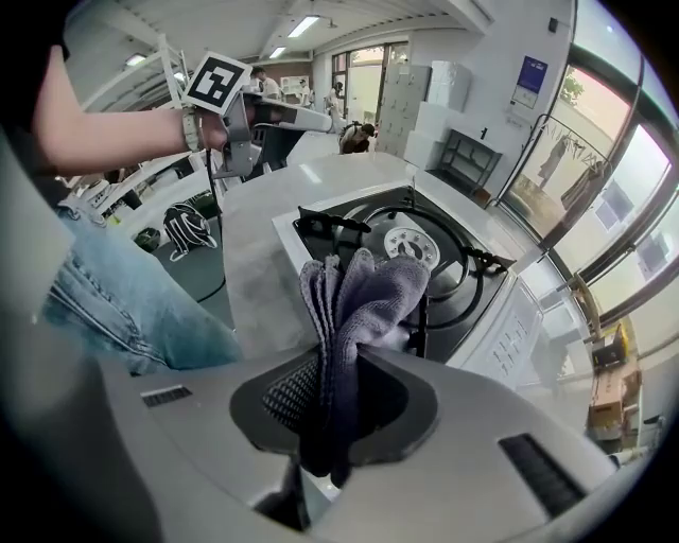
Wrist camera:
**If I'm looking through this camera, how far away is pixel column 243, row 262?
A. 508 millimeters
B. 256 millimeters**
B

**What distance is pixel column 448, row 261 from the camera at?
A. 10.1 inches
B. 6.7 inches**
B

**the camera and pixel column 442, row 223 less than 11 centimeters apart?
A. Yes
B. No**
B

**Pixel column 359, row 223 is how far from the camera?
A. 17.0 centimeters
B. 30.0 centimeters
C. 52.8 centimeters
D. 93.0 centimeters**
A

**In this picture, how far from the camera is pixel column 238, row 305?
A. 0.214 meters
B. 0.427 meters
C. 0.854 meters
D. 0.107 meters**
A

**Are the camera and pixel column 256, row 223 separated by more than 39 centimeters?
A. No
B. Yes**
A

